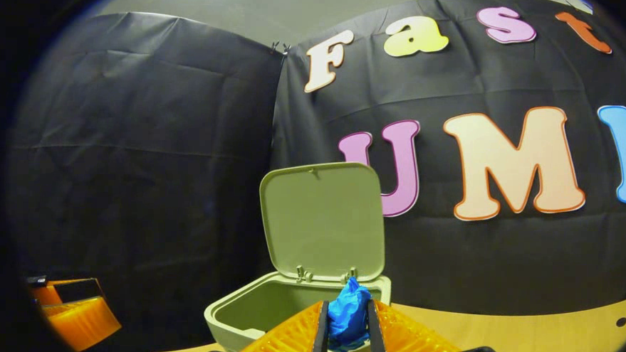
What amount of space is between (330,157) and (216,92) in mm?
568

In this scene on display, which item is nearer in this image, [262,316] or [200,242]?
[262,316]

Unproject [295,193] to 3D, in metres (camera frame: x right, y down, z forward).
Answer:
(-0.026, 0.029, 0.345)

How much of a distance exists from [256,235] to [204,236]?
0.768ft

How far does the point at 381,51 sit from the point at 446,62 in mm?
262

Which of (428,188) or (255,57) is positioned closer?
(428,188)

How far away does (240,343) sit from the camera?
15.7 cm

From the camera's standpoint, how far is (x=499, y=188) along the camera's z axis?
0.42 meters

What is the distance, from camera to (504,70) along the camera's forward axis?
40.6cm

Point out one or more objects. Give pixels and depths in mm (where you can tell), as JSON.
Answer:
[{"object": "crumpled paper", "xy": [348, 316], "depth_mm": 101}, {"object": "table", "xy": [533, 348]}]

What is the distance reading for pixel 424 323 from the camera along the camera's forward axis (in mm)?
431

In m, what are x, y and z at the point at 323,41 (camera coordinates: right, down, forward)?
(0.021, -0.747, 0.928)

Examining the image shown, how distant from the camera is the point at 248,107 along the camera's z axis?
948mm

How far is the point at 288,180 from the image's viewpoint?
346 millimetres

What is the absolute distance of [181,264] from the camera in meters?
0.77

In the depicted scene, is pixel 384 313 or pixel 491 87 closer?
pixel 384 313

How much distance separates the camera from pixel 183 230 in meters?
0.79

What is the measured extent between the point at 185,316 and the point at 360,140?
3.694ft
